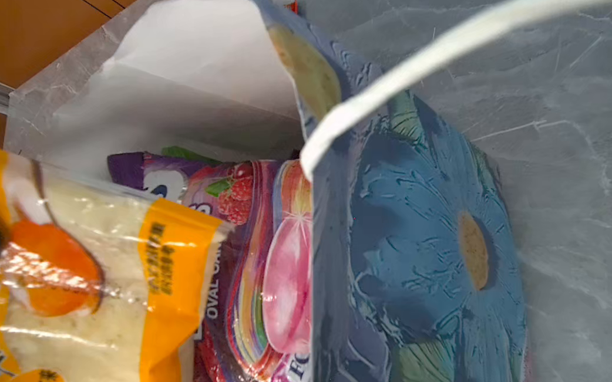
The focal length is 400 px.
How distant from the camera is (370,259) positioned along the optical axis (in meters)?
0.124

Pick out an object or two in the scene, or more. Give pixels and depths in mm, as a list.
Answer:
- orange snack packet (91, 291): 112 mm

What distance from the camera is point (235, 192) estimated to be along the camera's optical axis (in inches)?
6.77

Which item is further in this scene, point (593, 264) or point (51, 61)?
point (51, 61)

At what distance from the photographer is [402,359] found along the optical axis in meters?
0.123

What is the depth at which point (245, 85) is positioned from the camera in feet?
0.528

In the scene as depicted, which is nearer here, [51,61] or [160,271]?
[160,271]

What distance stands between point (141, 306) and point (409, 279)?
0.280ft

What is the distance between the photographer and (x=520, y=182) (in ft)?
1.020

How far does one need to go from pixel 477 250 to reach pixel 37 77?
2.885ft

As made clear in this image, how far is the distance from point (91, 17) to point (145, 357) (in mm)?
758

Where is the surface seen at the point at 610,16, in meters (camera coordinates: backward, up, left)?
(-0.301, 0.128, -0.238)

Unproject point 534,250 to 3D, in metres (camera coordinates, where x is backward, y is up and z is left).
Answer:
(-0.296, -0.042, -0.173)

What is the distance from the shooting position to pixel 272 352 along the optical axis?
0.492ft

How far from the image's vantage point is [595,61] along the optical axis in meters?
0.300

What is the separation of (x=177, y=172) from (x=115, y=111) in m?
0.036

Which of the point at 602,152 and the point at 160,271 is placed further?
the point at 602,152

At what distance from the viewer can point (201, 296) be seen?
11.3 cm
